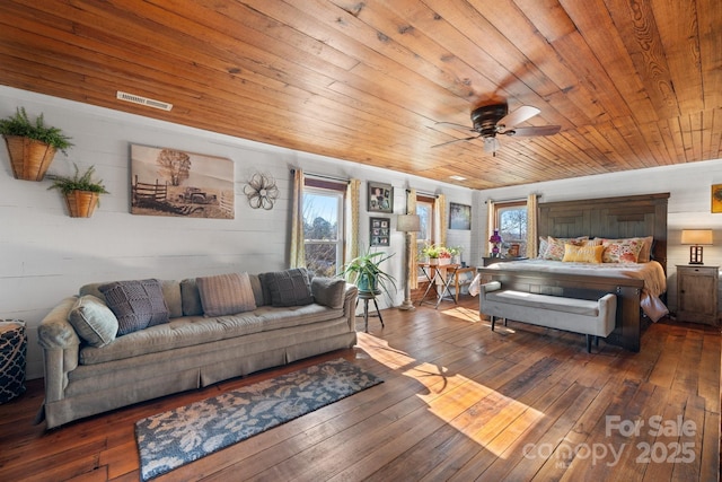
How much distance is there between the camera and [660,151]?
4027 millimetres

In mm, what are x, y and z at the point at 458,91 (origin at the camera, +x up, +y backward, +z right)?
(1146, -2410, 751)

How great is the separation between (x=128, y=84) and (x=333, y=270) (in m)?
3.18

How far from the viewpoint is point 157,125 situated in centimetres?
313

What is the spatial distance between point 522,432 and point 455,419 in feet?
1.34

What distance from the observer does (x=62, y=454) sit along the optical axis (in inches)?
69.6

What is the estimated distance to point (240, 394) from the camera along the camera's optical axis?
8.01ft

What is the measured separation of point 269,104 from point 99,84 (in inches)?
48.2

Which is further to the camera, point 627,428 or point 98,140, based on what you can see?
point 98,140

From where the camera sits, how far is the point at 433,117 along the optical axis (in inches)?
115

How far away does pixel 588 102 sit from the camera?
2.57 meters

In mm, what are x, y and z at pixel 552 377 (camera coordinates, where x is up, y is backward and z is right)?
(-1196, -2744, 1675)

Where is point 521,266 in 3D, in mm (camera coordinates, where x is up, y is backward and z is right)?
(-360, -4348, 2231)

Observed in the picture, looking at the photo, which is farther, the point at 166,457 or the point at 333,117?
the point at 333,117

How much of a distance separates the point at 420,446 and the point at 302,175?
10.7 feet

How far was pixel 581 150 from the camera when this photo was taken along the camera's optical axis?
3945 millimetres

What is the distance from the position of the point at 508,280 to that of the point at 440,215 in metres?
2.09

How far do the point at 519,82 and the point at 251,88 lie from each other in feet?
6.55

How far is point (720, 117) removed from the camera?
292 centimetres

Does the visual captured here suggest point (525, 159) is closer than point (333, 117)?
No

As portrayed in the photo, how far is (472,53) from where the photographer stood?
1918mm

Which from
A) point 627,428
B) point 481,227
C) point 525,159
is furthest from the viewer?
point 481,227

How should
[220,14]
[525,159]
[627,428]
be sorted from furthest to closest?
[525,159] → [627,428] → [220,14]
